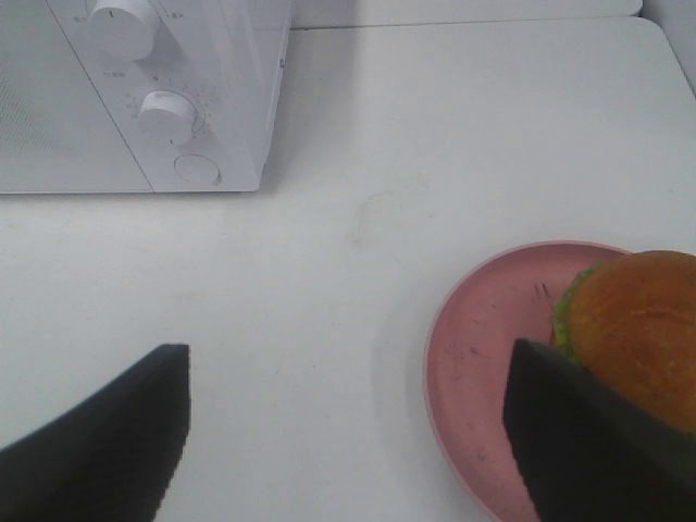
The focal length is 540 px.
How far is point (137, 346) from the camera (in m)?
0.406
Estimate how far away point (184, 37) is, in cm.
33.7
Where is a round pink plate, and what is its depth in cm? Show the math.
Location: (489, 338)
Endpoints: (464, 484), (543, 243)
Size in the image = sqrt((543 - 464)^2 + (484 - 243)^2) = 254 px
Real size ≈ 17.5 cm
Distance = focal length * real size / size in the image = 540 * 17.5 / 254 = 37.2 cm
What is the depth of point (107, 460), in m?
0.081
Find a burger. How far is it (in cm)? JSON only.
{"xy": [642, 327], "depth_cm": 28.4}
